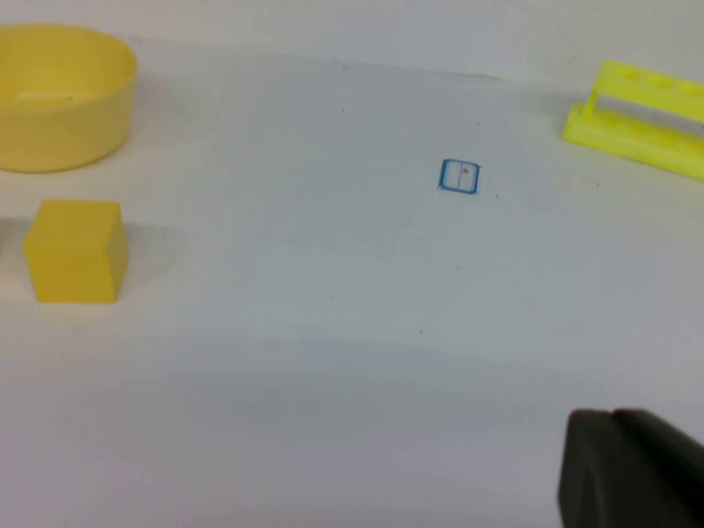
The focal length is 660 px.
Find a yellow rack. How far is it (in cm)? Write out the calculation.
Location: (631, 138)
Endpoints: (631, 159), (657, 73)
Span in pixels = √((657 - 631)² + (159 - 73)²) = 90 px
True span ≈ 6.2 cm
Depth = focal length · true span / span in pixels = 660 · 6.2 / 90 = 45.5 cm
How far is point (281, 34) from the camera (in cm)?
55.7
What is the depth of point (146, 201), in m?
0.396
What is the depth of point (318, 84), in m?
0.534
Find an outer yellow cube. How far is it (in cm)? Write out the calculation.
Location: (74, 244)
Endpoints: (25, 251), (127, 251)
Span in pixels = 127 - 25 = 102 px
True span ≈ 5.0 cm
Depth = focal length · true span / span in pixels = 660 · 5.0 / 102 = 32.4 cm
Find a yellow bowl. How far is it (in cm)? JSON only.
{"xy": [67, 77], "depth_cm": 46.4}
